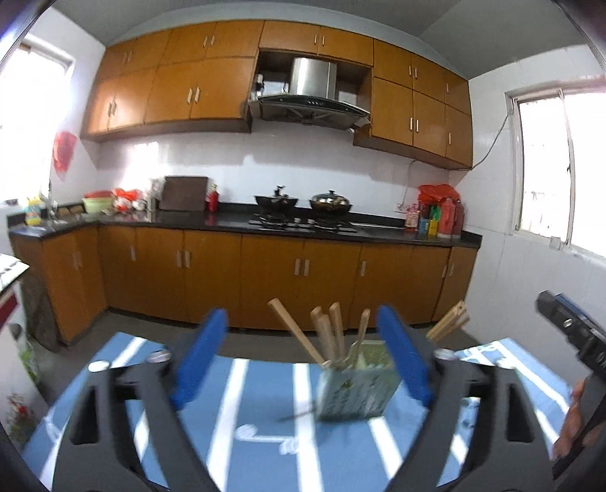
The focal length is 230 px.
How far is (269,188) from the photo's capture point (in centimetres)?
188.4

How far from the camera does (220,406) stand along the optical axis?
1.064 ft

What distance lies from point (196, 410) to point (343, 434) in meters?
0.256

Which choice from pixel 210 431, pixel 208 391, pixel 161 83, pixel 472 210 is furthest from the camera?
pixel 472 210

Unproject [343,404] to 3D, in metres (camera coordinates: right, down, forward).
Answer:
(0.067, 0.257, 0.312)

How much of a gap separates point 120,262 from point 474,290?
2.869 metres

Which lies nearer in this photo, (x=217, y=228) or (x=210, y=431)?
(x=210, y=431)

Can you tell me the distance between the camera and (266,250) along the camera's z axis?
1.416 meters

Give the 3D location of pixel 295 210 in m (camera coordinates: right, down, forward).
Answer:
(-0.054, -0.292, 1.915)

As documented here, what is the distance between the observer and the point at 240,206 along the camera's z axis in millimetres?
1864

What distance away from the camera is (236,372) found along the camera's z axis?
419mm

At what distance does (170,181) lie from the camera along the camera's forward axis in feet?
5.586

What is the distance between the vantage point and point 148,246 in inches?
51.25

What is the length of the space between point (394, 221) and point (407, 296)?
759mm

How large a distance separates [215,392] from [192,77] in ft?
6.182

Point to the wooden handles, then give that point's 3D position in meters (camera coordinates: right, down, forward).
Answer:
[328,337], at (0.028, 0.100, 0.241)

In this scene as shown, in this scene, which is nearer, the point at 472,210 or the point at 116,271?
the point at 116,271

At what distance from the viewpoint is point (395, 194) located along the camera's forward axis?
203.0 centimetres
